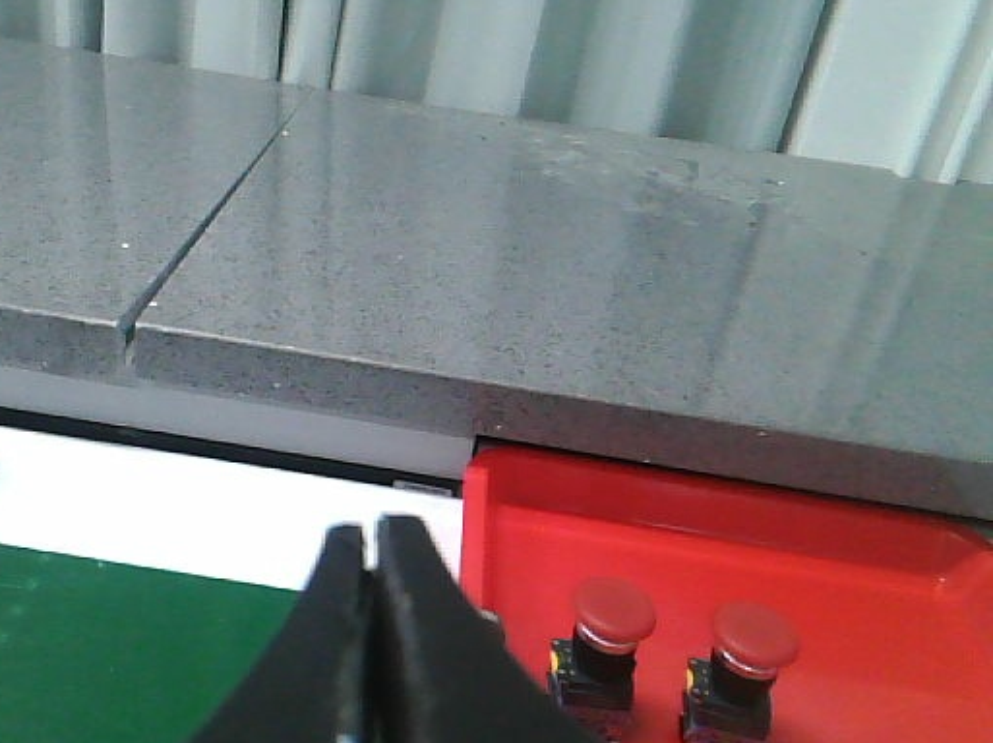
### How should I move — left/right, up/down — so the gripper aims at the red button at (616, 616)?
Right 0.106 metres, then down 0.197 metres.

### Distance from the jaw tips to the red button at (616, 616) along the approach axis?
0.259 metres.

